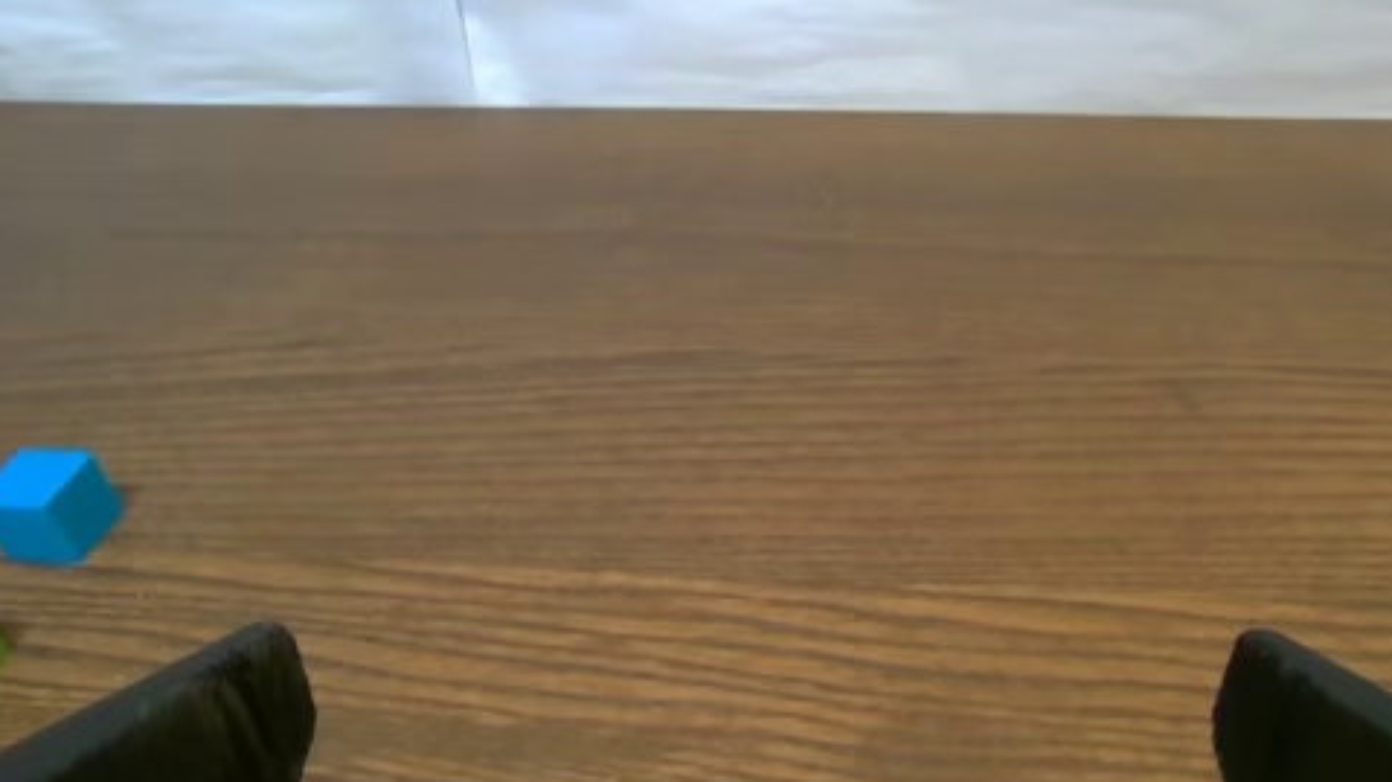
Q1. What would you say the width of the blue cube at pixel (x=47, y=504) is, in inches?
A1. Somewhere near 1.6 inches.

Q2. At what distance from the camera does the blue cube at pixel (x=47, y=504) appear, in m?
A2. 0.298 meters, roughly.

